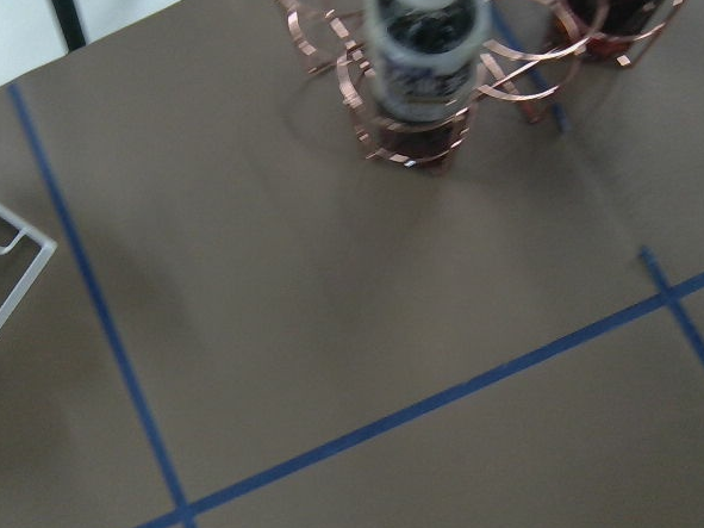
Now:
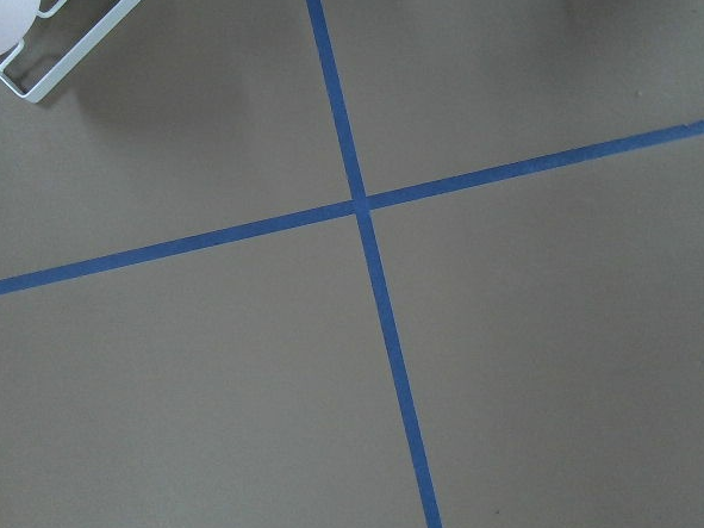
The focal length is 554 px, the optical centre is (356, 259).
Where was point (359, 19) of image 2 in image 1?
[160, 344]
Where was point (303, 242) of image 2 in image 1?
out of view
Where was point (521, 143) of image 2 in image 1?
[318, 429]
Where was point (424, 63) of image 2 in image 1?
[222, 372]
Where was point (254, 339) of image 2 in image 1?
out of view
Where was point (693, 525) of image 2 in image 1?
out of view
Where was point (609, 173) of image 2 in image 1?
[402, 442]
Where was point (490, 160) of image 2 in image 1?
[293, 450]
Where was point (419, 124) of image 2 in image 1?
[225, 428]
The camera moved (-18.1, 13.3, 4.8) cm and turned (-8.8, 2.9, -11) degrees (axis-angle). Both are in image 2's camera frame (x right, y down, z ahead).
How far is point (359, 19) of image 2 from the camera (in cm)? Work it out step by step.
In image 1: (160, 344)
Lens distortion: small
Without the rotation = (160, 344) rotated by (8.8, -2.9, 11) degrees = (125, 218)
Parallax in x = 125 - 359 = -234 px
Pixels from centre = 125 - 356 = -231 px
Depth = (focal length · move right - pixels from centre · move ahead) / parallax = (554 · (-18.1) - (-231) · 4.8) / (-234) = (-10027.4 - (-1108.8)) / (-234) = -8918.6 / (-234) = 38.1 cm
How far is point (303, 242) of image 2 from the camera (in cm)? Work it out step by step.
In image 1: out of view, so can't triangulate
Depth by eye ≈ 37.9 cm
